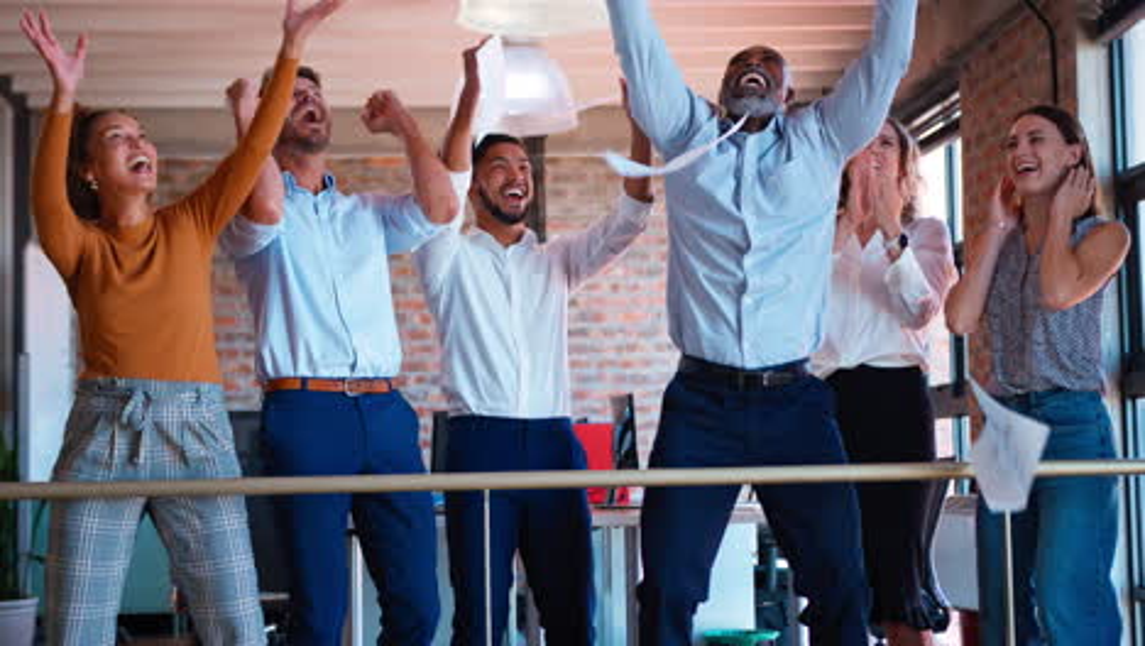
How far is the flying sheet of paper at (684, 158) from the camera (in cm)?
274.8
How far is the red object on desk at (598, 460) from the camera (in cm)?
591.0
